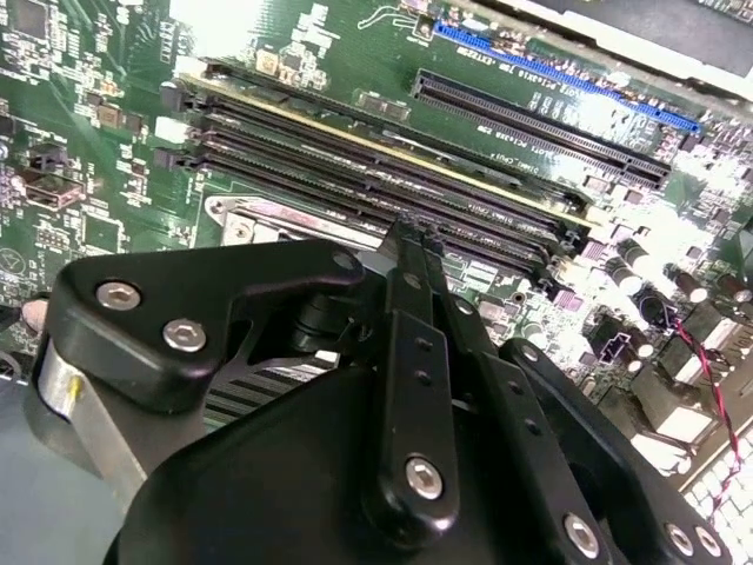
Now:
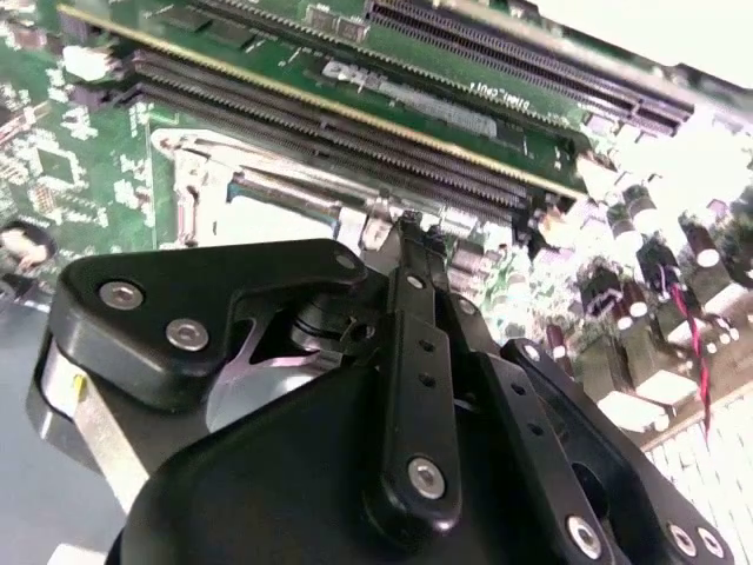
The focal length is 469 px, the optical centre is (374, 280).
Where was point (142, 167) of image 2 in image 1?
[188, 233]
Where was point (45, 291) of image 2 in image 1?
hidden
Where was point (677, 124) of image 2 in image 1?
[659, 178]
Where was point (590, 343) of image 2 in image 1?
[602, 395]
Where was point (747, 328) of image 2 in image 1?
[742, 363]
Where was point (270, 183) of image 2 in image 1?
hidden
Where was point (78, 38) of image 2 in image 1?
[173, 108]
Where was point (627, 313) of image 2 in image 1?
[636, 357]
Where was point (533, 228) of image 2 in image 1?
[549, 274]
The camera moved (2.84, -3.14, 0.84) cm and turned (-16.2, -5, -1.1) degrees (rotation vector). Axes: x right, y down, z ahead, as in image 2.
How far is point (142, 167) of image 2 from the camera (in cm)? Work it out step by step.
In image 1: (188, 233)
Lens distortion: small
With the camera's turn undone = (188, 233) rotated by (16.2, 5, 1.1) degrees = (225, 92)
Disparity in x = 225 - 142 = 83 px
Pixels from centre = 225 - 374 = -149 px
Depth = (focal length * move right - pixels from centre * move ahead) / disparity = (469 * 2.84 - (-149) * 0.84) / 83 = (1331.96 - (-125.16)) / 83 = 1457.12 / 83 = 17.6 cm
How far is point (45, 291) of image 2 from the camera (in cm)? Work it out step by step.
In image 1: hidden, so can't triangulate
Estimated depth ≈ 23.8 cm
